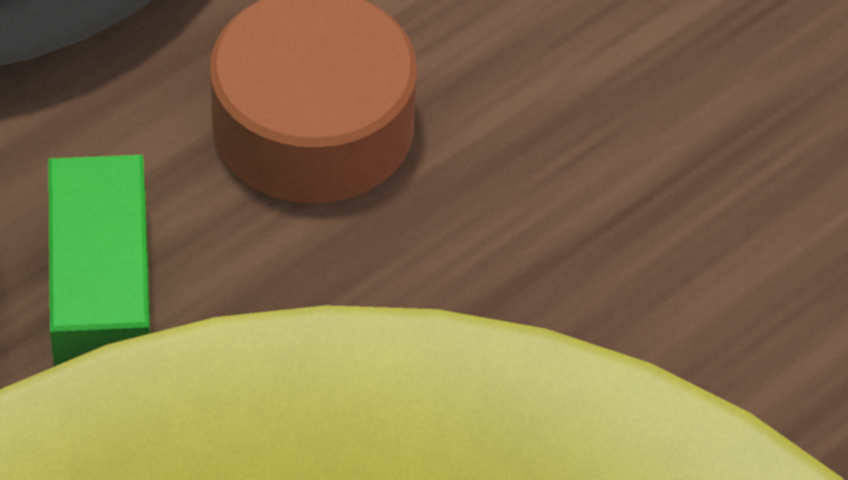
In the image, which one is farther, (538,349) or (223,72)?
(223,72)

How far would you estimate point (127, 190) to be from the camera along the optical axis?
0.661m

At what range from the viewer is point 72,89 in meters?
0.703

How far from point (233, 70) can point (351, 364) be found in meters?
0.080

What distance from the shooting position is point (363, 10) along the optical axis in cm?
69.0

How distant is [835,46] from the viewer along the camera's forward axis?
718 millimetres

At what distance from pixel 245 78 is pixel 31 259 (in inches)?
2.35

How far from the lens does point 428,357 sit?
63.5 cm

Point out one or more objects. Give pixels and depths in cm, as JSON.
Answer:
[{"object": "cylinder", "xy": [313, 97], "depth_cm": 67.5}]

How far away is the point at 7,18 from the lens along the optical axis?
2.295 feet

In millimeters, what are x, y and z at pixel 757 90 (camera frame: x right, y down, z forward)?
(75, -34, 709)

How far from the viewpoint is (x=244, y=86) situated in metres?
0.676

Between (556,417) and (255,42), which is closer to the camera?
(556,417)

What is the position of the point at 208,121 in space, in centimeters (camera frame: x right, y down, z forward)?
(-4.8, -2.6, 69.9)

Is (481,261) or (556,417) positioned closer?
(556,417)

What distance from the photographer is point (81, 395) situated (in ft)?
2.053

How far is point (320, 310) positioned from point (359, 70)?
66 millimetres
